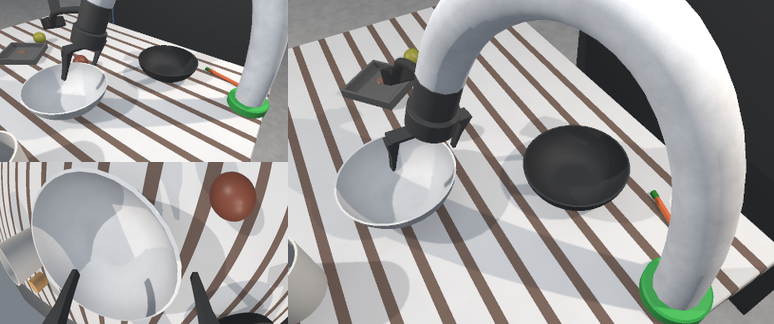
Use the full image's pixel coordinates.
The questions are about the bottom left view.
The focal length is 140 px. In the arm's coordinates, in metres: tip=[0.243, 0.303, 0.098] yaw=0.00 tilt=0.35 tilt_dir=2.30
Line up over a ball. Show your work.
Ball: at (233, 196)
Going straight down, the gripper lands at: (146, 247)
Offset right in the picture: about 0.070 m
Offset up in the picture: about 0.068 m
Picture right, in the arm's axes = (cos(yaw), sin(yaw)) = (cos(0.00), sin(0.00)) = (1.000, 0.000)
Picture up, in the arm's axes = (-sin(yaw), cos(yaw)) = (0.000, 1.000)
Move = offset right * picture right + offset up * picture up = 0.070 * (1.000, 0.000) + 0.068 * (0.000, 1.000) = (0.070, 0.068) m
New position = tip + move = (0.243, 0.303) + (0.070, 0.068) = (0.313, 0.371) m
Distance to move = sqrt(0.070^2 + 0.068^2) = 0.098 m
Lined up before the move (within 0.02 m)? 0.098 >= 0.02, so no
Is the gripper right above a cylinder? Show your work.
Cylinder: at (38, 282)
Going straight down, the gripper lands at: (146, 247)
Offset right in the picture: about -0.268 m
Offset up in the picture: about -0.136 m
Picture right, in the arm's axes = (cos(yaw), sin(yaw)) = (cos(0.00), sin(0.00)) = (1.000, 0.000)
Picture up, in the arm's axes = (-sin(yaw), cos(yaw)) = (0.000, 1.000)
Move = offset right * picture right + offset up * picture up = -0.268 * (1.000, 0.000) + (-0.136) * (0.000, 1.000) = (-0.268, -0.136) m
New position = tip + move = (0.243, 0.303) + (-0.268, -0.136) = (-0.025, 0.167) m
Distance to move = sqrt((-0.268)^2 + (-0.136)^2) = 0.301 m
Lined up (within 0.02 m)? 0.301 >= 0.02, so no
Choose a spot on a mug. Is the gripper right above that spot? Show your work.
Mug: at (19, 256)
Going straight down, the gripper lands at: (146, 247)
Offset right in the picture: about -0.203 m
Offset up in the picture: about -0.023 m
Picture right, in the arm's axes = (cos(yaw), sin(yaw)) = (cos(0.00), sin(0.00)) = (1.000, 0.000)
Picture up, in the arm's axes = (-sin(yaw), cos(yaw)) = (0.000, 1.000)
Move = offset right * picture right + offset up * picture up = -0.203 * (1.000, 0.000) + (-0.023) * (0.000, 1.000) = (-0.203, -0.023) m
New position = tip + move = (0.243, 0.303) + (-0.203, -0.023) = (0.040, 0.280) m
Distance to move = sqrt((-0.203)^2 + (-0.023)^2) = 0.204 m
Lined up (within 0.02 m)? 0.204 >= 0.02, so no
